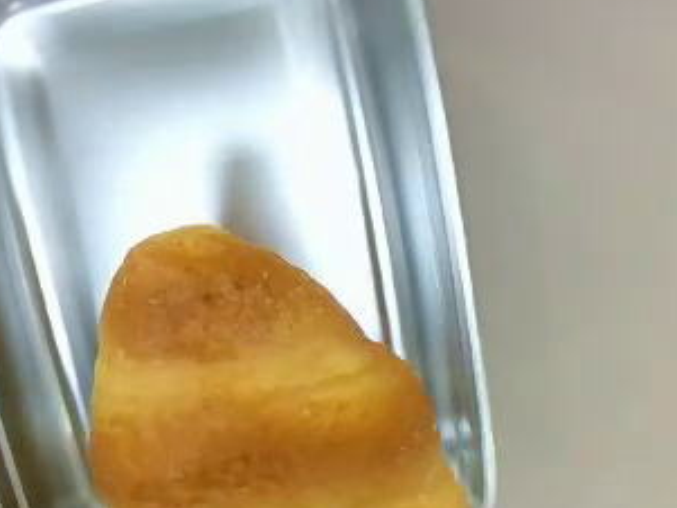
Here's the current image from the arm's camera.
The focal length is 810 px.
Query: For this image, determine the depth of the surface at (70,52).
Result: Approx. 21.6 cm
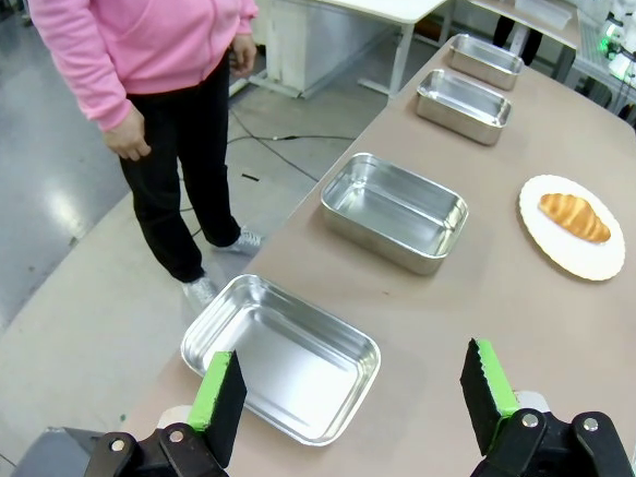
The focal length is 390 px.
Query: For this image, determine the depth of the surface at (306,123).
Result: Approx. 214.8 cm
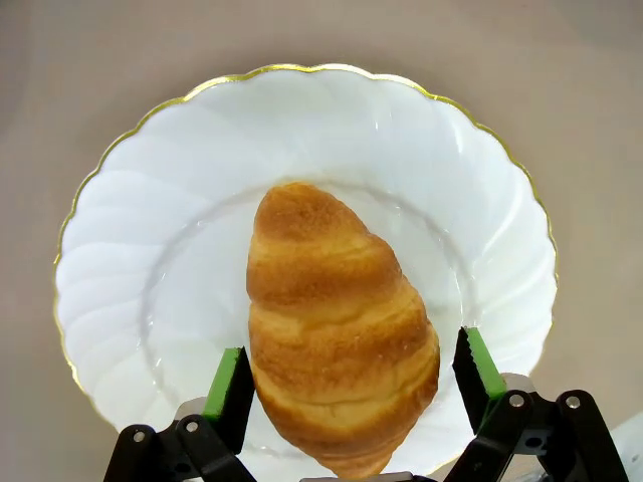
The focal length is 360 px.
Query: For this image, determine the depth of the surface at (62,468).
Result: Approx. 18.0 cm
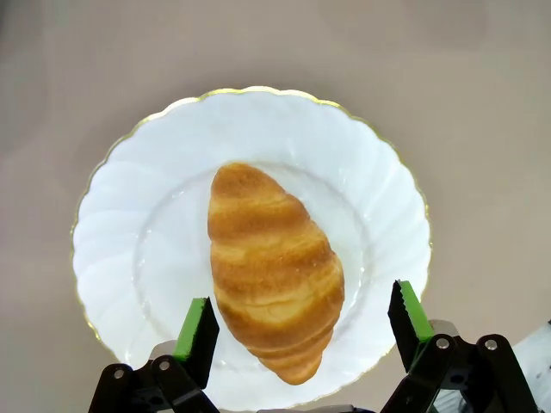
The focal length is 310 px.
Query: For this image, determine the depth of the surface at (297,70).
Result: Approx. 14.6 cm
